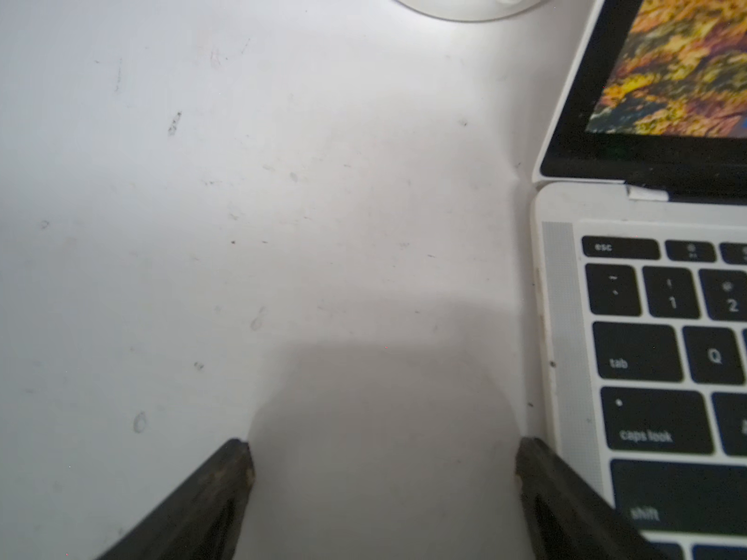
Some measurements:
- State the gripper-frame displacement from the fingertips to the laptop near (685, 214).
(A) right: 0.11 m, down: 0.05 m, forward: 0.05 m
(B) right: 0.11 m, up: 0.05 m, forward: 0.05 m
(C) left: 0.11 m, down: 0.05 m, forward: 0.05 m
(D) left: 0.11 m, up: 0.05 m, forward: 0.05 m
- B
